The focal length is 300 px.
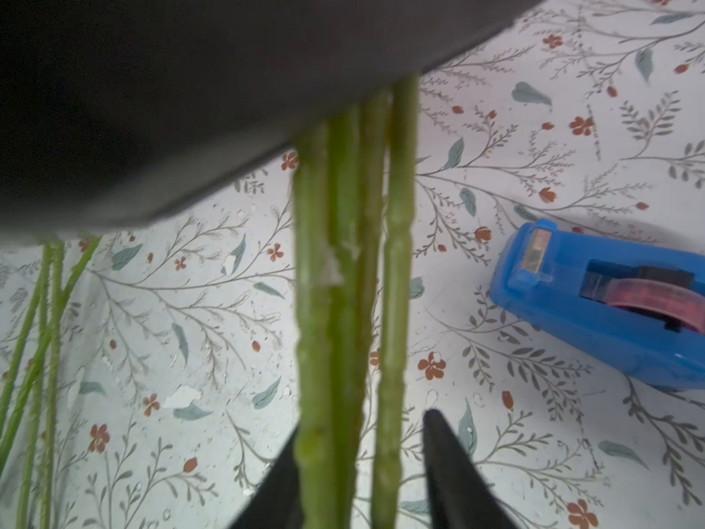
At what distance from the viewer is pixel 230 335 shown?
0.24m

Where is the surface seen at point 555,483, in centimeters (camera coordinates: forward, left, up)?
(16.3, -11.6, -11.7)

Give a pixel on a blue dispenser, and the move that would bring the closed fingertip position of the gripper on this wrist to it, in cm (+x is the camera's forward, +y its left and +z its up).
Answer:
[640,306], offset (3.5, -12.9, 3.0)

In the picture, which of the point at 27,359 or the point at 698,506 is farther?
the point at 27,359

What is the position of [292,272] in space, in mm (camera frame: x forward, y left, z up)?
(238, 46, -6)

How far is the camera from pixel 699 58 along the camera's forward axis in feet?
0.66

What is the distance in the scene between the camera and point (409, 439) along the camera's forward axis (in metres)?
0.19

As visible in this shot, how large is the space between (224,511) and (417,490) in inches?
5.07

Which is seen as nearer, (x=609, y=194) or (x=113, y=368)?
(x=609, y=194)

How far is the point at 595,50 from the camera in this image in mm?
222

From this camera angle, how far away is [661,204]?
18.4 centimetres

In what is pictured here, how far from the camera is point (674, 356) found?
0.416ft

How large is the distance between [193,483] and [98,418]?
97 millimetres

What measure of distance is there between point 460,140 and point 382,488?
9.00 inches

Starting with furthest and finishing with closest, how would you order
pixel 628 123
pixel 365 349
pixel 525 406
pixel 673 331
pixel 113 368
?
pixel 113 368 → pixel 628 123 → pixel 525 406 → pixel 673 331 → pixel 365 349

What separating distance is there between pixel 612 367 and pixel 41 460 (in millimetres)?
407

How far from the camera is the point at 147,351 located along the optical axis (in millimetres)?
252

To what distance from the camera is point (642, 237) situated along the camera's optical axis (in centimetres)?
18.2
